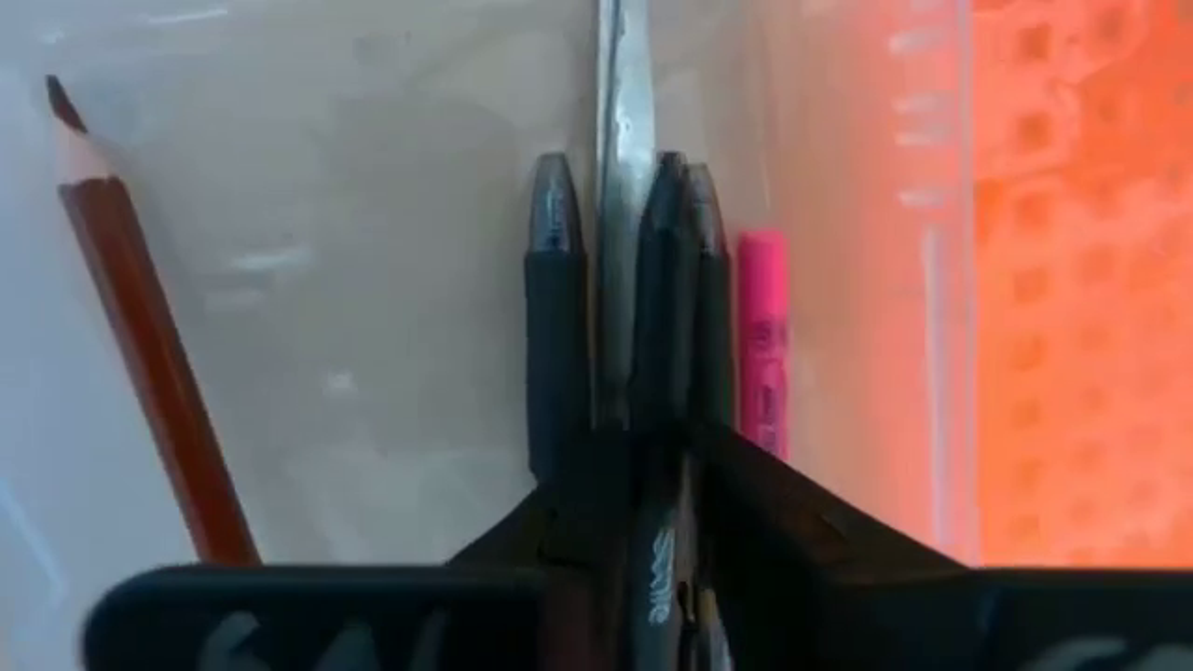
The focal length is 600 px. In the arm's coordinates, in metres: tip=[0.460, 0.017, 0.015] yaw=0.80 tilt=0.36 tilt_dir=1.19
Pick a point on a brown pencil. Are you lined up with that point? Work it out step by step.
Brown pencil: pixel (153, 345)
Spot straight below the gripper: (657, 439)
Offset right in the image ≈ -0.076 m
Offset up in the image ≈ 0.022 m
Image right, in the arm's axes = (cos(yaw), sin(yaw)) = (cos(0.80), sin(0.80)) = (0.697, 0.717)
Image up, in the arm's axes = (-sin(yaw), cos(yaw)) = (-0.717, 0.697)
Move = offset right × image right + offset up × image up = -0.076 × (0.697, 0.717) + 0.022 × (-0.717, 0.697) = (-0.069, -0.039) m
New position = tip + move = (0.460, 0.017) + (-0.069, -0.039) = (0.391, -0.022) m
Distance to move = √((-0.069)² + (-0.039)²) = 0.079 m
Lined up (within 0.02 m)? 0.079 ≥ 0.02, so no
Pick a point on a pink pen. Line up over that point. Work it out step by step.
Pink pen: pixel (759, 336)
Spot straight below the gripper: (657, 439)
Offset right in the image ≈ 0.017 m
Offset up in the image ≈ 0.020 m
Image right, in the arm's axes = (cos(yaw), sin(yaw)) = (cos(0.80), sin(0.80)) = (0.697, 0.717)
Image up, in the arm's axes = (-sin(yaw), cos(yaw)) = (-0.717, 0.697)
Move = offset right × image right + offset up × image up = 0.017 × (0.697, 0.717) + 0.020 × (-0.717, 0.697) = (-0.002, 0.026) m
New position = tip + move = (0.460, 0.017) + (-0.002, 0.026) = (0.458, 0.043) m
Distance to move = √((-0.002)² + 0.026²) = 0.026 m
Lined up before the move (within 0.02 m)? 0.026 ≥ 0.02, so no
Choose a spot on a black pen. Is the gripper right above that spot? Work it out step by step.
Black pen: pixel (664, 252)
Spot straight below the gripper: (657, 439)
Offset right in the image ≈ -0.003 m
Offset up in the image ≈ 0.035 m
Image right, in the arm's axes = (cos(yaw), sin(yaw)) = (cos(0.80), sin(0.80)) = (0.697, 0.717)
Image up, in the arm's axes = (-sin(yaw), cos(yaw)) = (-0.717, 0.697)
Move = offset right × image right + offset up × image up = -0.003 × (0.697, 0.717) + 0.035 × (-0.717, 0.697) = (-0.027, 0.022) m
New position = tip + move = (0.460, 0.017) + (-0.027, 0.022) = (0.433, 0.039) m
Distance to move = √((-0.027)² + 0.022²) = 0.035 m
Lined up (within 0.02 m)? 0.035 ≥ 0.02, so no
